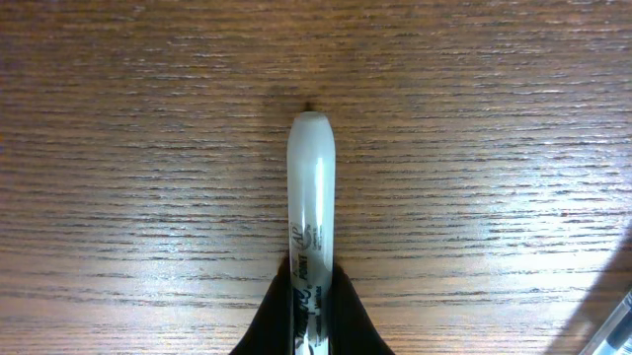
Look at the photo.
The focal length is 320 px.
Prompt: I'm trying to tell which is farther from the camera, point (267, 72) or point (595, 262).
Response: point (595, 262)

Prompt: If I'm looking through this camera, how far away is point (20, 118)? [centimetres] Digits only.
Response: 7.8

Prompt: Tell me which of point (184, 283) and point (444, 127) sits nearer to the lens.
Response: point (444, 127)

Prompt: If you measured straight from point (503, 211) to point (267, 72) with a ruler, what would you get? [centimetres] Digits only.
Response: 7.1

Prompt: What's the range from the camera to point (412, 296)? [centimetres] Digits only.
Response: 10.0

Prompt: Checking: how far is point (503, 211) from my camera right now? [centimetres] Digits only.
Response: 8.6

